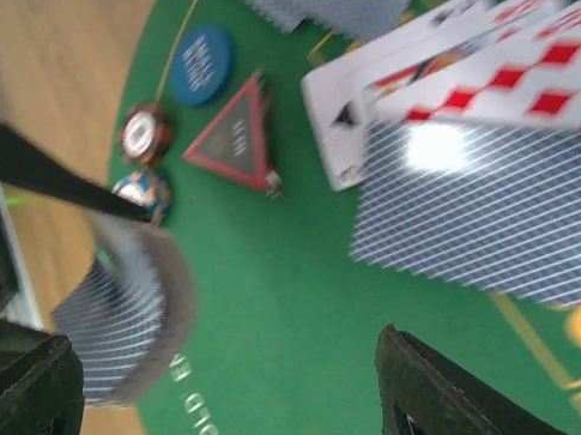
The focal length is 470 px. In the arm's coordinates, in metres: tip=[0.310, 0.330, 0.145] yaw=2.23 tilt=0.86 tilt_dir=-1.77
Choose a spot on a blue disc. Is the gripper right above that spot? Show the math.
Blue disc: pixel (204, 64)
Going straight down, the gripper lands at: (418, 311)
Error right in the image: about -0.111 m
Error up in the image: about 0.139 m
Image right, in the arm's axes = (cos(yaw), sin(yaw)) = (cos(2.23), sin(2.23)) = (-0.612, 0.790)
Image up, in the arm's axes = (-sin(yaw), cos(yaw)) = (-0.790, -0.612)
Move = error right * image right + error up * image up = -0.111 * (-0.612, 0.790) + 0.139 * (-0.790, -0.612) = (-0.042, -0.173) m
Target = tip + move = (0.310, 0.330) + (-0.042, -0.173) = (0.268, 0.157) m
Distance to move = sqrt((-0.042)^2 + (-0.173)^2) = 0.178 m
Lined up (within 0.02 m)? 0.178 >= 0.02, so no
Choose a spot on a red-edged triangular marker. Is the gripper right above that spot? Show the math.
Red-edged triangular marker: pixel (232, 138)
Going straight down, the gripper lands at: (418, 311)
Error right in the image: about -0.087 m
Error up in the image: about 0.088 m
Image right, in the arm's axes = (cos(yaw), sin(yaw)) = (cos(2.23), sin(2.23)) = (-0.612, 0.790)
Image up, in the arm's axes = (-sin(yaw), cos(yaw)) = (-0.790, -0.612)
Move = error right * image right + error up * image up = -0.087 * (-0.612, 0.790) + 0.088 * (-0.790, -0.612) = (-0.016, -0.123) m
Target = tip + move = (0.310, 0.330) + (-0.016, -0.123) = (0.294, 0.207) m
Distance to move = sqrt((-0.016)^2 + (-0.123)^2) = 0.124 m
Lined up (within 0.02 m)? 0.124 >= 0.02, so no
